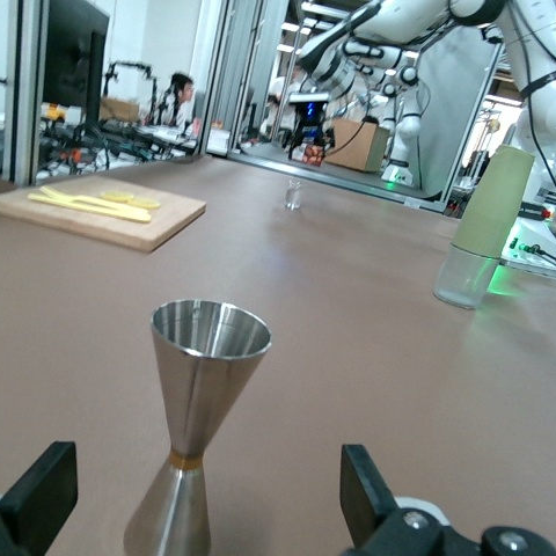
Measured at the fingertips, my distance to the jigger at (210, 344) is 0.043m.
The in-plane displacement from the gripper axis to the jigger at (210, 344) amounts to 0.002m to the left and 0.034m up.
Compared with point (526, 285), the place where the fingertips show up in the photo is lower.
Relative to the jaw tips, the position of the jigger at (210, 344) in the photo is higher.
